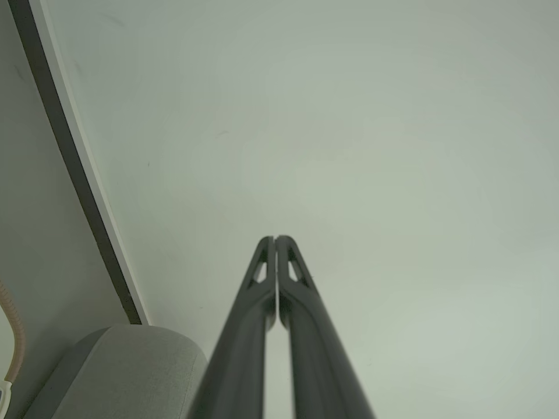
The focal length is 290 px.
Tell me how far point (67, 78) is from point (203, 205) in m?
0.380

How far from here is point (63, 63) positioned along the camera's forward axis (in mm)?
541

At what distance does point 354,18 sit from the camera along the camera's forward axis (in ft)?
1.693

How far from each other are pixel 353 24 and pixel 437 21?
15.0 cm

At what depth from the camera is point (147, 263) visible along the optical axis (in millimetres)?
802

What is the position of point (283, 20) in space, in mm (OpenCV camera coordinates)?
(6, -340, 516)

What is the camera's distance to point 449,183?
67.4 centimetres

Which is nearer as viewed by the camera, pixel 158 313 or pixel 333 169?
pixel 333 169

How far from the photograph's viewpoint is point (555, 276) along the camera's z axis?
0.801 meters

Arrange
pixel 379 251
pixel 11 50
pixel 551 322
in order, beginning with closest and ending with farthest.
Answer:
pixel 11 50 < pixel 379 251 < pixel 551 322

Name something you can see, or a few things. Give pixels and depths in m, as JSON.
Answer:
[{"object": "white wall", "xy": [391, 145], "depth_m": 0.631}]

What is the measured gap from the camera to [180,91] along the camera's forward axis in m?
0.573

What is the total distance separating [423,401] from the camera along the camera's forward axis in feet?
3.869

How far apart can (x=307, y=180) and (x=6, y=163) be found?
1.968ft

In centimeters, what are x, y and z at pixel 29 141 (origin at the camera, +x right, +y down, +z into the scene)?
(-50.7, -13.9, 54.6)

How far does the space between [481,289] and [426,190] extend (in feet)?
1.342

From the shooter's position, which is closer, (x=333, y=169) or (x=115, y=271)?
(x=333, y=169)

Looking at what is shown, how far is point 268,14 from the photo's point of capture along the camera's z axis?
510mm
